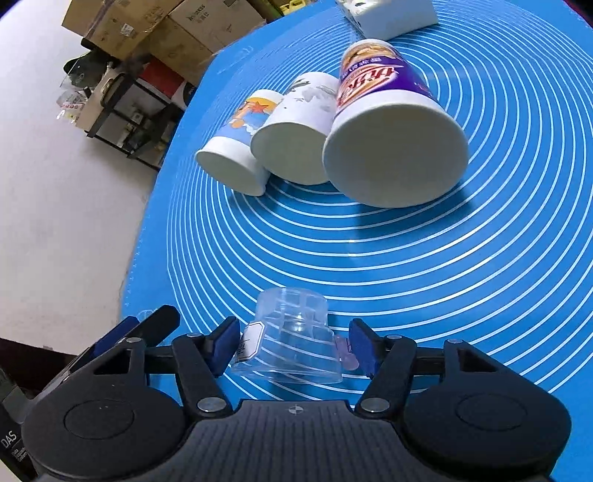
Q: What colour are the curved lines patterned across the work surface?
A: The curved lines are white.
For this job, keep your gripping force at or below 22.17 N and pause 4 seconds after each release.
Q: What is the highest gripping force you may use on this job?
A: 22.17 N
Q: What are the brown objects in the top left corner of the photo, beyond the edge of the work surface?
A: They are cardboard boxes.
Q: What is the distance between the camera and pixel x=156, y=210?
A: From the lens, pixel x=156, y=210 is about 36.8 centimetres away.
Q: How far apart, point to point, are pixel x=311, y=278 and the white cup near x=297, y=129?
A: The actual distance between pixel x=311, y=278 and the white cup near x=297, y=129 is close to 10.2 centimetres.
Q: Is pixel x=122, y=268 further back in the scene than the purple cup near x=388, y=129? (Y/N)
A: Y
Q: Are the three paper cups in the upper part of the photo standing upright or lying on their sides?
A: Lying on their sides
